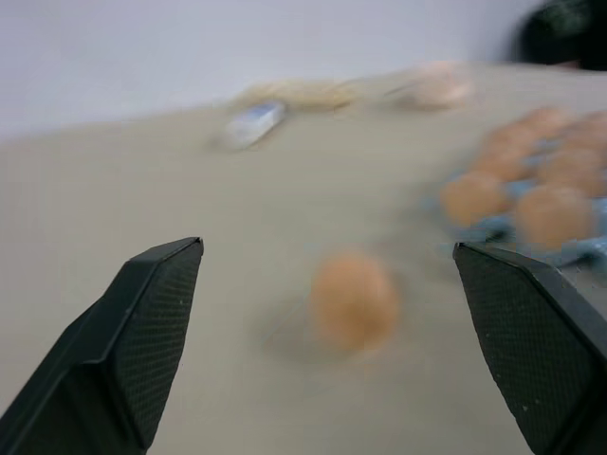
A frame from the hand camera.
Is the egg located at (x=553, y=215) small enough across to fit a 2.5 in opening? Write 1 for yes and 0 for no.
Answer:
1
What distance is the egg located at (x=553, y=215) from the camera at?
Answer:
20.5 cm
